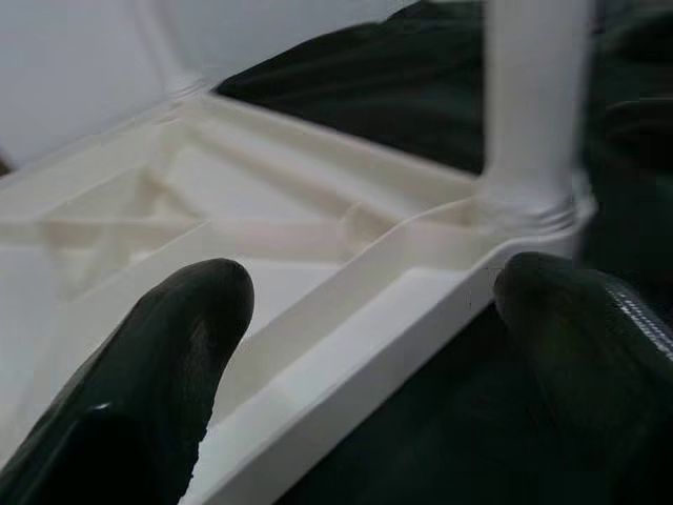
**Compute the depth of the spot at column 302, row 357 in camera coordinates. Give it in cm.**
About 21.1 cm.

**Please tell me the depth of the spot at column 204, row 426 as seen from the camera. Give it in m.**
About 0.078 m.

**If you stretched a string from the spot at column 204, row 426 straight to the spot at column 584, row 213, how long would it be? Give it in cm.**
About 20.2 cm.

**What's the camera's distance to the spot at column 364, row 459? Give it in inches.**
About 7.3 in.

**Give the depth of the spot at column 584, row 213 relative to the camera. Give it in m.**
About 0.209 m.

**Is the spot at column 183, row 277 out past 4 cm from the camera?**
Yes.

